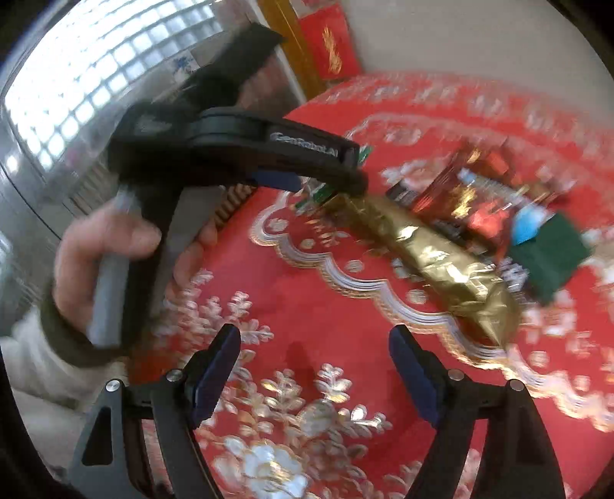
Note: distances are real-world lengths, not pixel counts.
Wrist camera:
Based on this photo, what's the distance between the spot at pixel (278, 98) and the spot at pixel (426, 186)?
=> 669 mm
I need to know if the spot at pixel (163, 243) is closer than 200 mm to the camera.
=> Yes
Of the two, the spot at pixel (411, 73) and the spot at pixel (426, 186), which one is farther back?
=> The spot at pixel (411, 73)
i need the depth for the spot at pixel (232, 244)
=> 247 mm
What's the depth of the spot at pixel (278, 98) in this frame?
=> 623 mm
